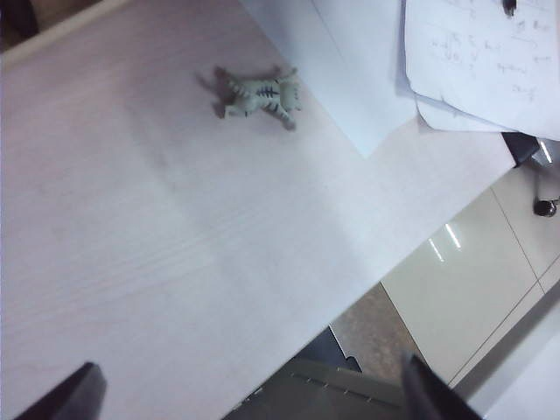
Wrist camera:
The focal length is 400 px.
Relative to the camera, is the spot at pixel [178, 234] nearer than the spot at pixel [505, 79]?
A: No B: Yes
B
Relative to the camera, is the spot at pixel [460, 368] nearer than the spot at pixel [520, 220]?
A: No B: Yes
B
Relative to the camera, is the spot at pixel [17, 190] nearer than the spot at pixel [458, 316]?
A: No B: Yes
B
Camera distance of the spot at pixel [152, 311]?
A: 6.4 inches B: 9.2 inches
B
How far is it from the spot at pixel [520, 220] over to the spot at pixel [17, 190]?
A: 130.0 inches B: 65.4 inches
B
